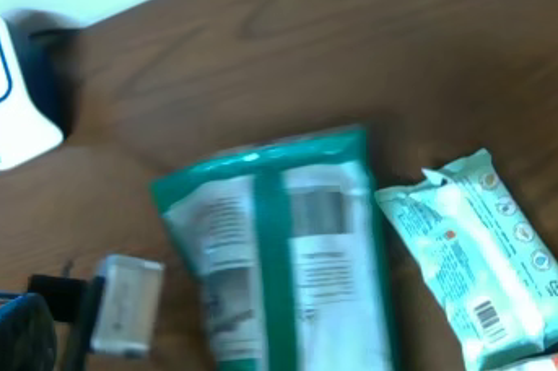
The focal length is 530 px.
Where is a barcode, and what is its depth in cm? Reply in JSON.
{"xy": [319, 204], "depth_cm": 36.4}
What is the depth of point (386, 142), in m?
0.411
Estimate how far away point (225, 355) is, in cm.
35.5
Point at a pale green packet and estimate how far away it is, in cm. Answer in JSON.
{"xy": [511, 300], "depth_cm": 32.0}
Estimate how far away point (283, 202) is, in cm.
36.7
